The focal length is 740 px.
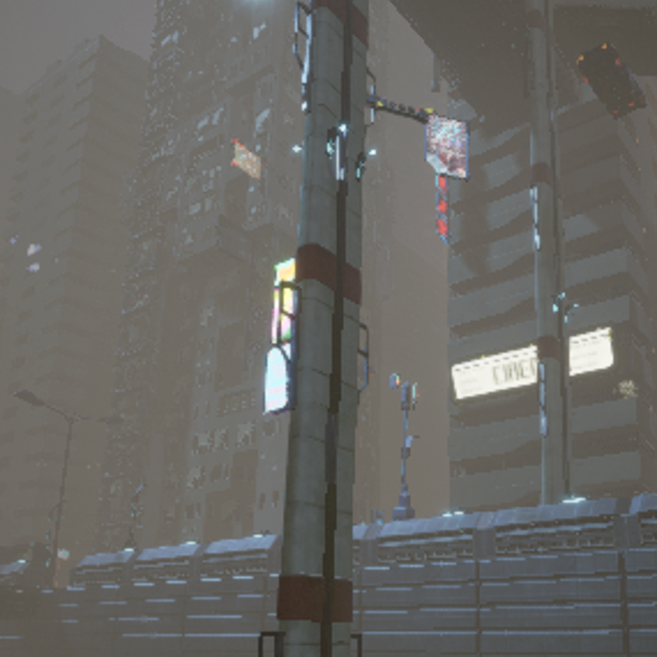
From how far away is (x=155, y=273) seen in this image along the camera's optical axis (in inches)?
2902

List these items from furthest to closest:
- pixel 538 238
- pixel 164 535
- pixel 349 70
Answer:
1. pixel 164 535
2. pixel 538 238
3. pixel 349 70

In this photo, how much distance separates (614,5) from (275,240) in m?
32.0

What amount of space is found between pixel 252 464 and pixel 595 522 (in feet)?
135

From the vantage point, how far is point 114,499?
233ft

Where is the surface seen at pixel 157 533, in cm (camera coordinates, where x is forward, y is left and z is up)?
(6454, 1459, -1817)

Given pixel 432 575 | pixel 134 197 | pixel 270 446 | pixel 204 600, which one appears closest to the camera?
pixel 432 575

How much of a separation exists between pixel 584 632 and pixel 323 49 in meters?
21.0

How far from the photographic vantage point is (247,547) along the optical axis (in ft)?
124

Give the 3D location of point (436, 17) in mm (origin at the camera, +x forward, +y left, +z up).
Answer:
(42652, -6147, 16194)

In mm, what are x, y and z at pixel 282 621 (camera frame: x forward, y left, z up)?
(17167, 1105, -7104)

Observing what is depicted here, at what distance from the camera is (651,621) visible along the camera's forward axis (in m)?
22.8

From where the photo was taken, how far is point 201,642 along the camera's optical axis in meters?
36.9

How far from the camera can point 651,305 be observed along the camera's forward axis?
143ft

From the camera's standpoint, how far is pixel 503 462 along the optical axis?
43325mm

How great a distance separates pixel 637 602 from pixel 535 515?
5469mm

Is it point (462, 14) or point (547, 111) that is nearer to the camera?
point (547, 111)

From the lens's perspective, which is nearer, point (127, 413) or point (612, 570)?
point (612, 570)

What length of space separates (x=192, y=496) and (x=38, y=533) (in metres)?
25.0

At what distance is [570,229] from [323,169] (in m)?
26.6

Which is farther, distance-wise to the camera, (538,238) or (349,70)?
(538,238)

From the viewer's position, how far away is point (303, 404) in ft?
63.4

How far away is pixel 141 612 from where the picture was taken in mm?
40765
